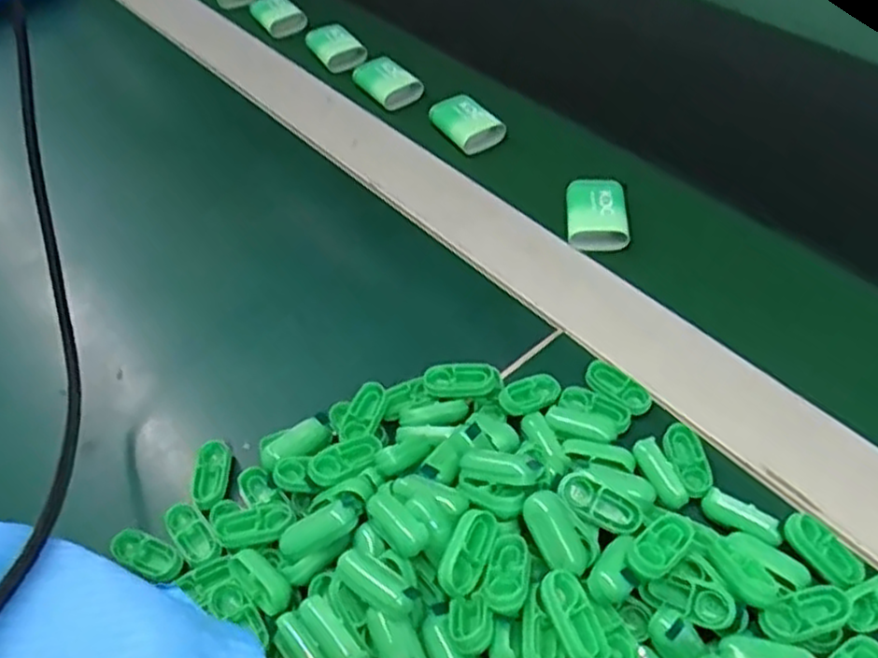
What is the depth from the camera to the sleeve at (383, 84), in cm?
56.2
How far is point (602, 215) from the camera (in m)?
0.441
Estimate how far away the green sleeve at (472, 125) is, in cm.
51.9
